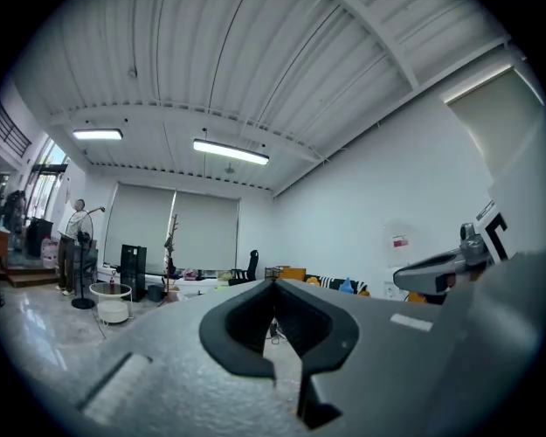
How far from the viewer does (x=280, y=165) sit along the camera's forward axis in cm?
324.1

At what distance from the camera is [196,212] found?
142.07 inches

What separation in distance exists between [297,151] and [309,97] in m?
1.05

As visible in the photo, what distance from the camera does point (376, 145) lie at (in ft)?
5.20

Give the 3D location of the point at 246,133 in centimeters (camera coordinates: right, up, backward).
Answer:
(-45.0, 146.2, -201.6)

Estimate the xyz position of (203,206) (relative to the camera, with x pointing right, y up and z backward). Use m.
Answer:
(-2.109, 0.354, -3.723)

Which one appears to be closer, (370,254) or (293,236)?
(370,254)

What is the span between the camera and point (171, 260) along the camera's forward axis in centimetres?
226.6

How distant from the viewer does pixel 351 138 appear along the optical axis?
1.84 metres

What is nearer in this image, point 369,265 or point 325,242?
point 369,265

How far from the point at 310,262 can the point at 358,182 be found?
188.2cm

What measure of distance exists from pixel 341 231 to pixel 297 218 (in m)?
1.39

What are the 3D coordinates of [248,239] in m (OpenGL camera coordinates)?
(-0.753, -0.634, -4.009)

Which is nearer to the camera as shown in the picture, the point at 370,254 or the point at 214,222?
the point at 370,254

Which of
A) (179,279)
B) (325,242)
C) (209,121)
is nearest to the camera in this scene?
(209,121)

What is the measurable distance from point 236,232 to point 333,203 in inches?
114.71

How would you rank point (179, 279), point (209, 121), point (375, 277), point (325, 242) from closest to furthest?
1. point (375, 277)
2. point (209, 121)
3. point (325, 242)
4. point (179, 279)

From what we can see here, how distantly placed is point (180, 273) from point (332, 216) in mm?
4020

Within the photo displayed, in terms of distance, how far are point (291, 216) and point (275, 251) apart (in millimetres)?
1324

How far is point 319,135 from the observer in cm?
221.2

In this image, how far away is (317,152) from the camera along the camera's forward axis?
2.64 meters

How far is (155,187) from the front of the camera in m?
3.09

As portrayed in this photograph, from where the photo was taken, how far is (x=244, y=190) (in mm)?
4261
